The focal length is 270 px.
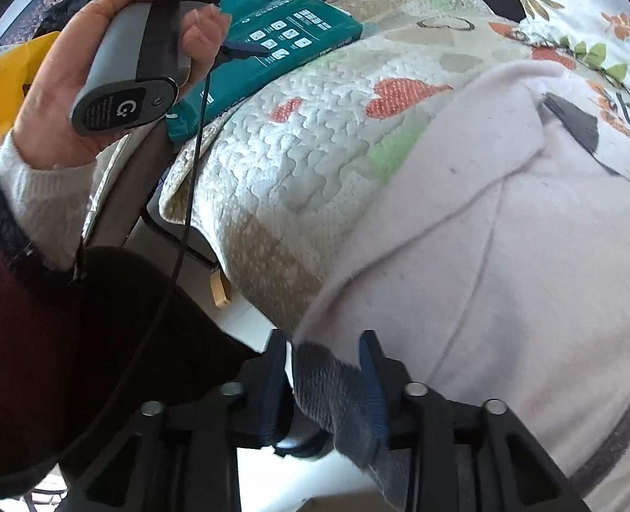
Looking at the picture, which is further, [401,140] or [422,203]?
[401,140]

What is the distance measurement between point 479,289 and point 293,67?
36.2 centimetres

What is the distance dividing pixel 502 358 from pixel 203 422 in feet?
0.459

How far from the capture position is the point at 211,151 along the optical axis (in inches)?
11.37

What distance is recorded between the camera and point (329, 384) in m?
0.144

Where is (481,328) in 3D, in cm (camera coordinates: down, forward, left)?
(3.7, 11.9, -8.7)

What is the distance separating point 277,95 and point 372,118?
0.455ft

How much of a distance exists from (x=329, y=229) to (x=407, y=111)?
0.444 ft

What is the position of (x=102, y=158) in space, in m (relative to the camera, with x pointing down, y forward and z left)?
(-0.134, 0.264, 0.285)

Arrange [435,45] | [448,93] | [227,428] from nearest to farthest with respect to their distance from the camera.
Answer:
[227,428], [448,93], [435,45]

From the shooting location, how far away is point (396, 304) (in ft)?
0.457

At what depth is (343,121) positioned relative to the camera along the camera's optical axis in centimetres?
22.9

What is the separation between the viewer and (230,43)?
0.569 feet

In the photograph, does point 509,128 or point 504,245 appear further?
point 509,128

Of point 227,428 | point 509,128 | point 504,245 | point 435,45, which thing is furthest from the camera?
point 435,45

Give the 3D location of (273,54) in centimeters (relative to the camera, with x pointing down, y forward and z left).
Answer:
(-28.7, 30.4, 6.0)

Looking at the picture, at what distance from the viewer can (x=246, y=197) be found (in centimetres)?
23.2

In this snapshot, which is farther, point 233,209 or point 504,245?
point 233,209

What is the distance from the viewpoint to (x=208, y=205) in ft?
0.895

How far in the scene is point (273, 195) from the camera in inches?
8.58

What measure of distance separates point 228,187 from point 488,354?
0.824 feet

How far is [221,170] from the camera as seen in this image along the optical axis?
0.265 meters
